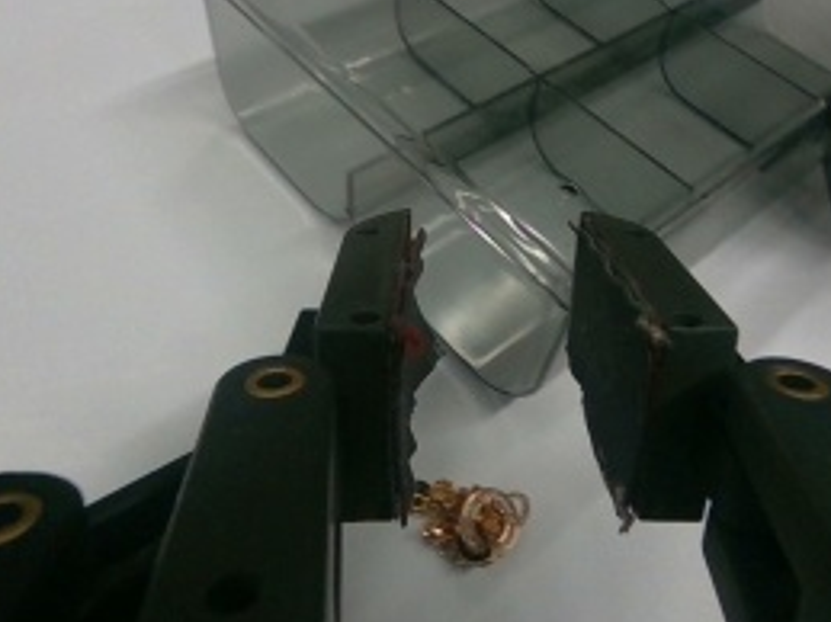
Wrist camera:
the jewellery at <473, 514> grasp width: 18 millimeters
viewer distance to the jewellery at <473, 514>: 135 millimeters
